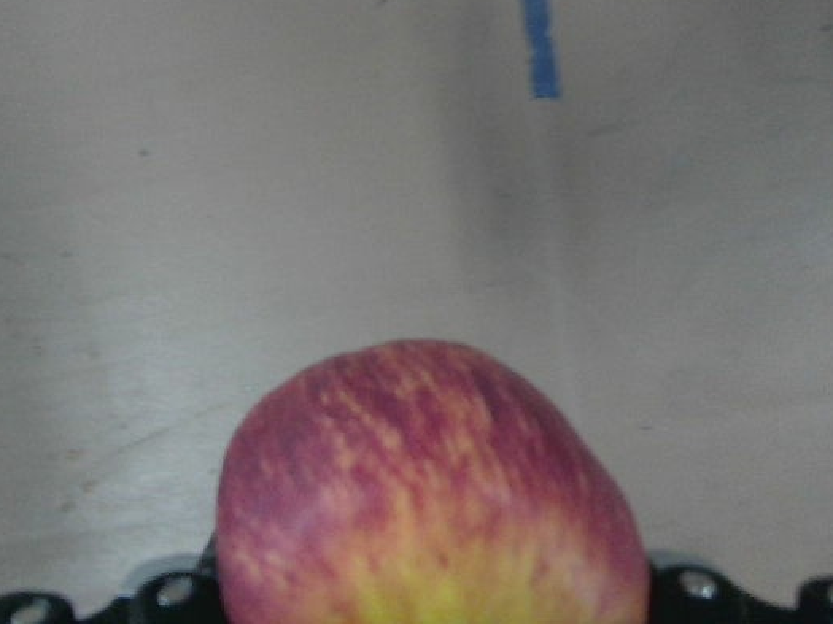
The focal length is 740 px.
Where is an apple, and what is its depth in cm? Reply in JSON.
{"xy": [404, 485], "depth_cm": 10.8}
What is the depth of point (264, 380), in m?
0.287
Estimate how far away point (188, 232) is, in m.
0.284
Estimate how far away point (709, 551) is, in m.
0.288
